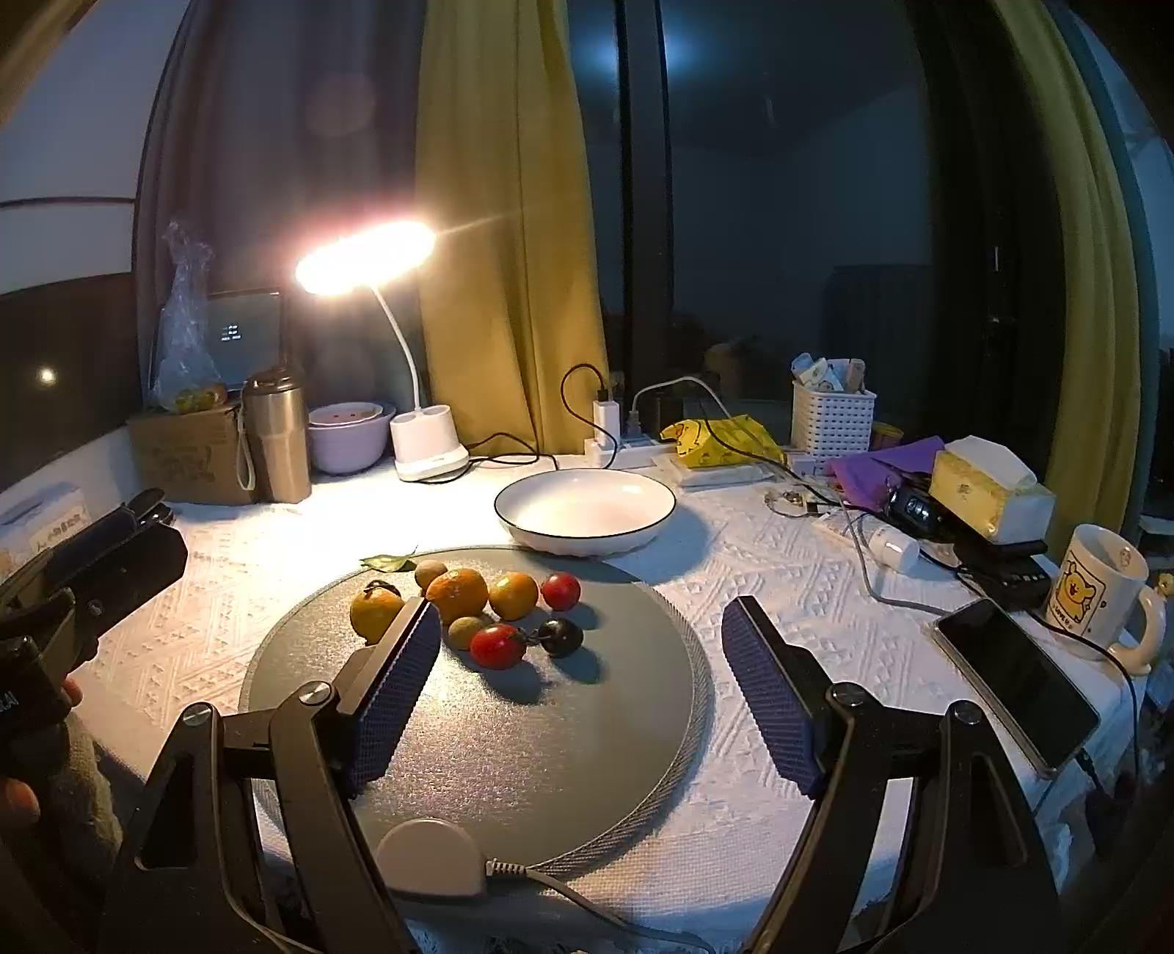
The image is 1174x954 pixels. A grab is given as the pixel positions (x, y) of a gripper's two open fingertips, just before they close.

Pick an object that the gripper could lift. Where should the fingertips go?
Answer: [[516, 630], [597, 656]]

